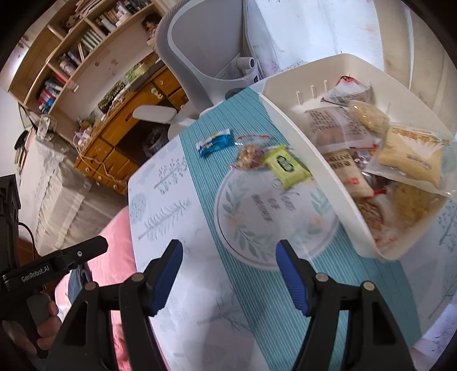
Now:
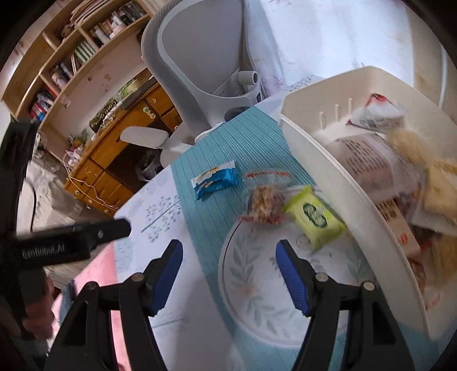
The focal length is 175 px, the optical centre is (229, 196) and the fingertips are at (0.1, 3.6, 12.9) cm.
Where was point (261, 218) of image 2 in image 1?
[245, 165]
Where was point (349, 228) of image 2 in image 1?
[313, 175]
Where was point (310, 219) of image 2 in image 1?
[281, 166]
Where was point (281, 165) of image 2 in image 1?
[263, 130]
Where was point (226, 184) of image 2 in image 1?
[222, 145]
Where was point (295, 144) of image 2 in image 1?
[273, 116]
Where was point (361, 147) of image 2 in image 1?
[321, 115]
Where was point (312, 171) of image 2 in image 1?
[286, 135]
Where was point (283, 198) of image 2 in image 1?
[262, 152]
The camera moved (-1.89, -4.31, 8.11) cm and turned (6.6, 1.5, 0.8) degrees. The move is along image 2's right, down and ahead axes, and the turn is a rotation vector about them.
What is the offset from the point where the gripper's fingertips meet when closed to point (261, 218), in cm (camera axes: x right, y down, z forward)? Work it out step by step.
Match in image 1: (245, 165)
Lens distortion: small
Corrected for the turn = (245, 165) rotated by (-6.6, -1.5, -0.8) degrees = (240, 185)
Parallax in y = 185 - 218 = -33 px
Pixels from centre = 185 - 196 = -11 px
Depth = (focal length * move down - pixels from centre * move ahead) / parallax = (175 * (-4.31) - (-11) * 8.11) / (-33) = (-754.25 - (-89.21)) / (-33) = -665.04 / (-33) = 20.2 cm
Right of the camera = (x - centre x) * depth / focal length = (261 - 229) * 20.2 / 175 = 3.7 cm
Down from the camera = (y - centre y) * depth / focal length = (218 - 196) * 20.2 / 175 = 2.5 cm
Offset = (right, down, depth) - fingertips = (3.7, 2.5, 20.2) - (0.1, 3.6, 12.9) = (3.6, -1.1, 7.3) cm
If I closed now, would that point be between the fingertips? no
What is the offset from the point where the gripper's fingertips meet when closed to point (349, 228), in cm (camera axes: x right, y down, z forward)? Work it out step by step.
Match in image 1: (313, 175)
Lens distortion: too large to triangulate
Depth: about 16.4 cm
Right of the camera: about 13.7 cm
Down from the camera: about 3.6 cm
Offset = (right, down, depth) - fingertips = (13.7, 3.6, 16.4) - (0.1, 3.6, 12.9) = (13.6, 0.0, 3.5) cm
If I closed now, would that point be between the fingertips? no
